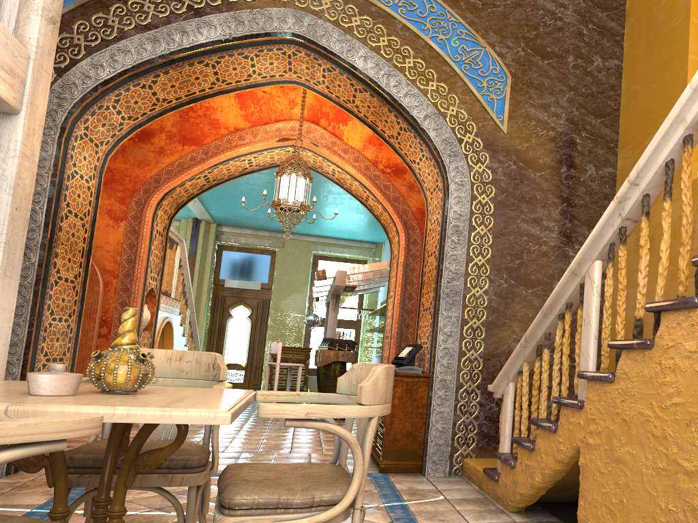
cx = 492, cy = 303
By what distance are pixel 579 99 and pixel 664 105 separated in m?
1.15

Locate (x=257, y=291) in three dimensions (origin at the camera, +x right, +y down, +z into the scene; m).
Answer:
(-6.44, -0.33, 16.13)

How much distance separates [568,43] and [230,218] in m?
11.0

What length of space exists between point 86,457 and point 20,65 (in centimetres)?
231

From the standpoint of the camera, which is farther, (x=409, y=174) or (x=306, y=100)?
(x=409, y=174)

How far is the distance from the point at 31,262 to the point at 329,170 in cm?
517

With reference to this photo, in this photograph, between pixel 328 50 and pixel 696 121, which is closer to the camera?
pixel 696 121

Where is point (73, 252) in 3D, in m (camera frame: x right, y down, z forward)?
(-4.13, -0.50, 5.77)

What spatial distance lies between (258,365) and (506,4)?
40.7ft

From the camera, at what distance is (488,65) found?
6558 mm

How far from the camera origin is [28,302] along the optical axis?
5.01 meters

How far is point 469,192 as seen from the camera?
628cm

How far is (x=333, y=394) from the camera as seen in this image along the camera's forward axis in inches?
114

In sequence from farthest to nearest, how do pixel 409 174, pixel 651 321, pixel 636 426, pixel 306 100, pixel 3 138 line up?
pixel 409 174
pixel 306 100
pixel 651 321
pixel 3 138
pixel 636 426

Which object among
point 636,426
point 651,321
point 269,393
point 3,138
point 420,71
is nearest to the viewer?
point 269,393

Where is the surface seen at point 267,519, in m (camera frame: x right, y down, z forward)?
(-0.82, 0.82, 2.18)

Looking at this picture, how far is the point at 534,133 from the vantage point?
6.67 meters

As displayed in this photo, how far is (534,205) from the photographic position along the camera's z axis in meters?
6.61

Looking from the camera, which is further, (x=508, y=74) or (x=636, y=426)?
(x=508, y=74)

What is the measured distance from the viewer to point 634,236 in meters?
6.42

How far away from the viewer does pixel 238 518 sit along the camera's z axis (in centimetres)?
215

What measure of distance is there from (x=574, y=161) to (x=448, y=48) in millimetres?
1913

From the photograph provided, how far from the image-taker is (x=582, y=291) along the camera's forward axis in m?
4.02
